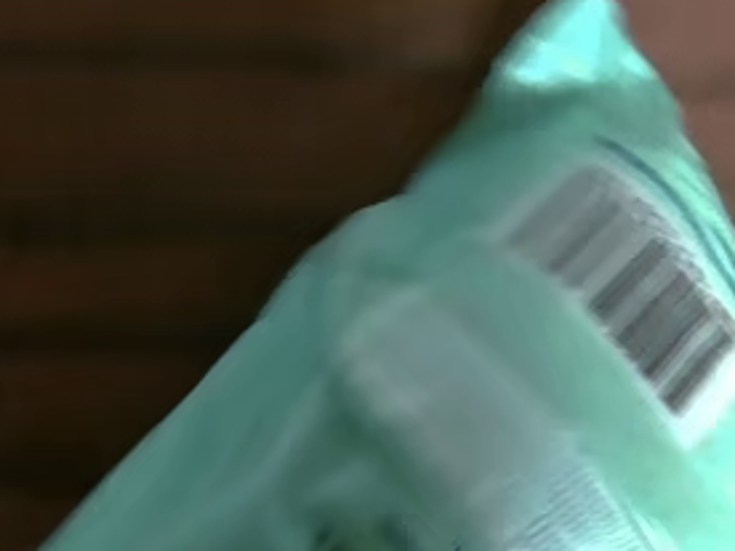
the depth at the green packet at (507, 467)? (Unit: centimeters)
~8.0 centimetres.
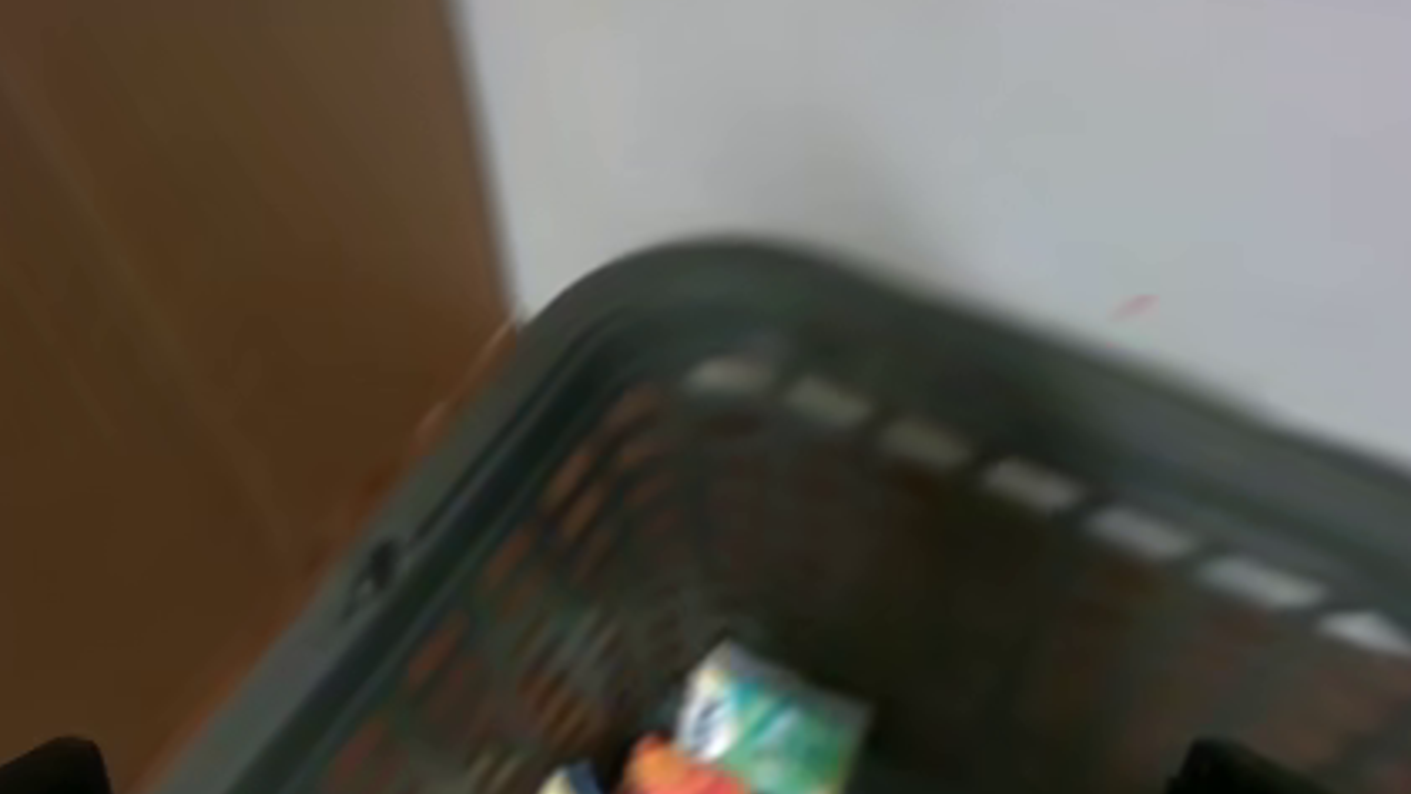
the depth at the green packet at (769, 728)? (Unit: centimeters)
~46.7 centimetres.
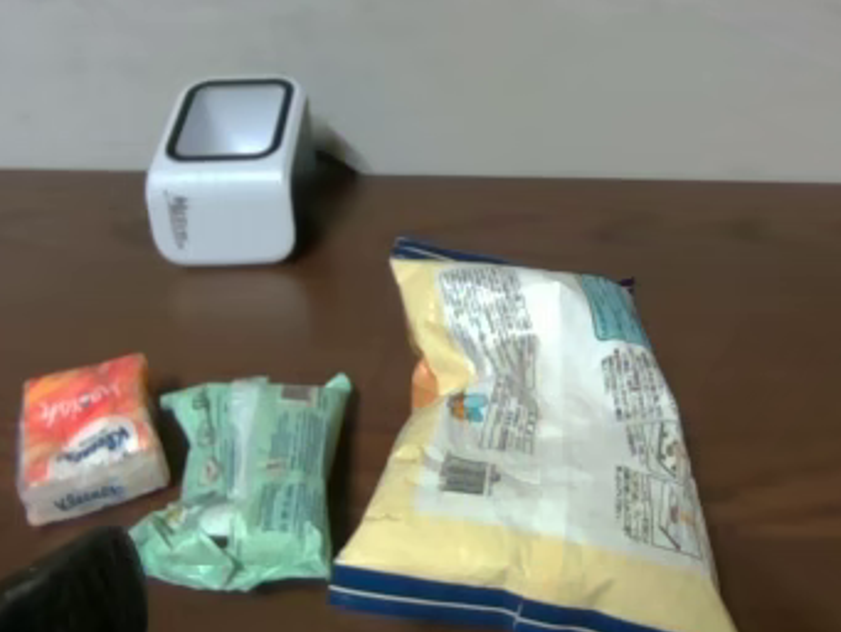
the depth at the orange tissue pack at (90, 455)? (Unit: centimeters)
~31.6 centimetres.
